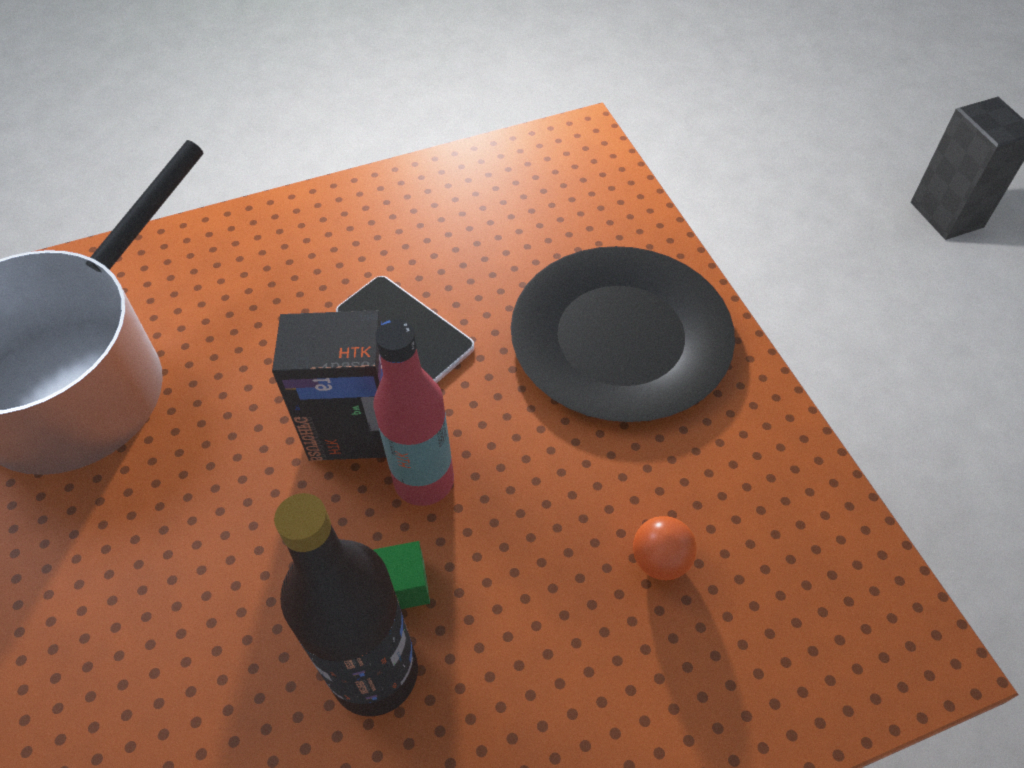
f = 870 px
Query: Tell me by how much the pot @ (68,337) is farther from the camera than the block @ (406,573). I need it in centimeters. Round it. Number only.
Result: 21
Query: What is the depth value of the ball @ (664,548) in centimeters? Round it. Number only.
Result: 76
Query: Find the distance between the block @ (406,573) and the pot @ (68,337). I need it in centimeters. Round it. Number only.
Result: 50
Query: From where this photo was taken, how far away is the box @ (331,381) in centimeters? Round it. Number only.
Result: 77
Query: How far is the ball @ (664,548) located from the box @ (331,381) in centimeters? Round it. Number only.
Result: 33
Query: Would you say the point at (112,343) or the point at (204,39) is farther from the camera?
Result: point at (204,39)
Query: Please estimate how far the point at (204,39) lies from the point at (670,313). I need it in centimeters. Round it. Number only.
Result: 193
